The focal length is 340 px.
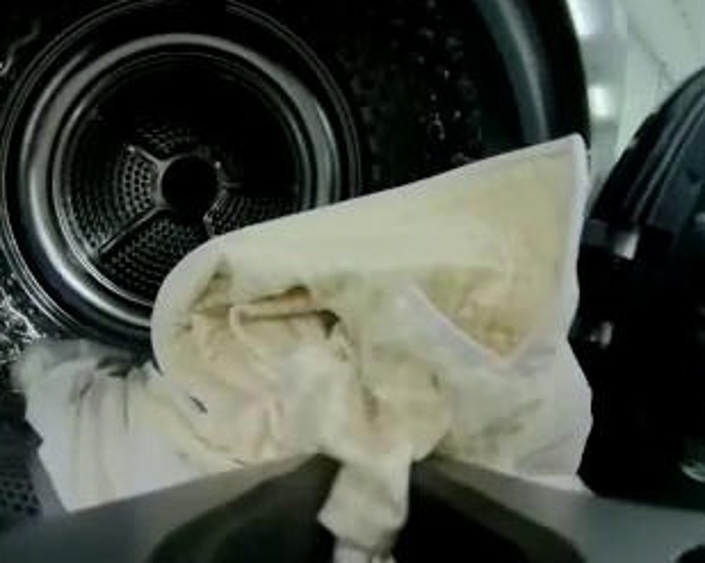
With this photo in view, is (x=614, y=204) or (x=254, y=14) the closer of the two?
(x=614, y=204)

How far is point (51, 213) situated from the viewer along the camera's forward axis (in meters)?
0.41

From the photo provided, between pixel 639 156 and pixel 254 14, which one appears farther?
pixel 254 14

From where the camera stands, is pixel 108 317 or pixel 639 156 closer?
pixel 639 156

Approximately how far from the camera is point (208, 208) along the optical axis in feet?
1.75

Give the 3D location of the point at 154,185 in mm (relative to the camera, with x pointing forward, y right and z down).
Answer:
(482, -307, -150)

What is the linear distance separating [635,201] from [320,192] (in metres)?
0.50

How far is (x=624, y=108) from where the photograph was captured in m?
0.23

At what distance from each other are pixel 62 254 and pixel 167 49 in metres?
0.34

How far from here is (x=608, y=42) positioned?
0.627 ft

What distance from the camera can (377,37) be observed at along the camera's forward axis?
39.5cm

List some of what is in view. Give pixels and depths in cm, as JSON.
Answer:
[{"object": "drum", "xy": [174, 174], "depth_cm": 49.1}]

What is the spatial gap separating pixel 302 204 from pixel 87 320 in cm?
40.6

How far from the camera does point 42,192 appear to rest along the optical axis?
1.274 feet

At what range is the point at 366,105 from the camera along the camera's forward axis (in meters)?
0.52

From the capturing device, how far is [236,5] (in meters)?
0.43

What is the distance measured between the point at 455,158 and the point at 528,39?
24.9 centimetres

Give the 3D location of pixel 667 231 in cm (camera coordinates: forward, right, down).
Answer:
(17.8, 20.6, -3.4)
